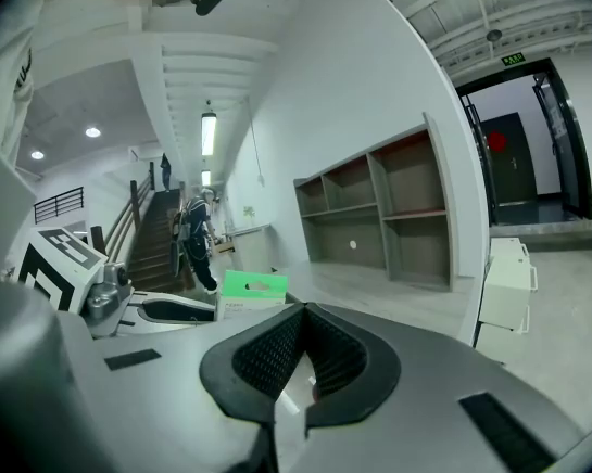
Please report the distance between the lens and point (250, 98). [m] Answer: 1.65 m
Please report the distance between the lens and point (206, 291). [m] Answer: 2.03 m
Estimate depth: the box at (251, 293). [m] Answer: 0.16 m
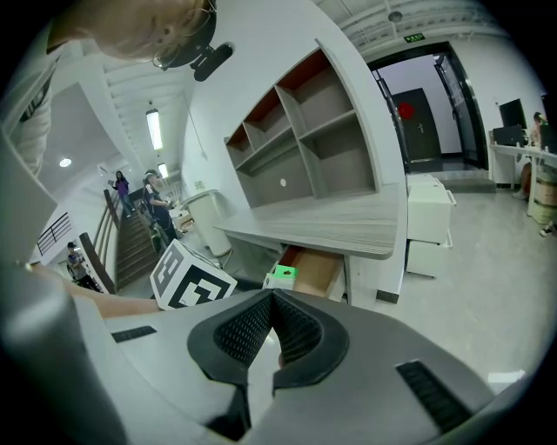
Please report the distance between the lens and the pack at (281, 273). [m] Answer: 0.25 m
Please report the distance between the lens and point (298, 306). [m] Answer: 0.07 m
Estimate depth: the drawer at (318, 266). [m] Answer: 0.36 m
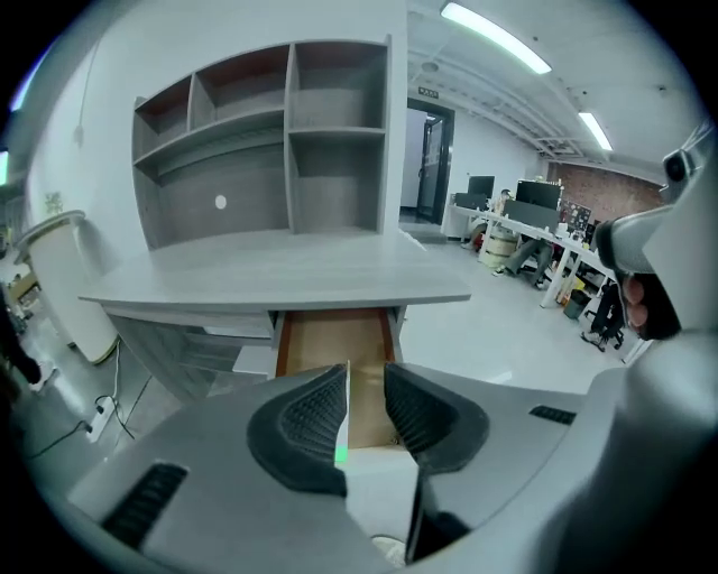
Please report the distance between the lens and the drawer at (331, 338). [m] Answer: 0.30 m
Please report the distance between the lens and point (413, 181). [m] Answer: 3.61 m
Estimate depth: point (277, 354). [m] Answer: 0.22 m
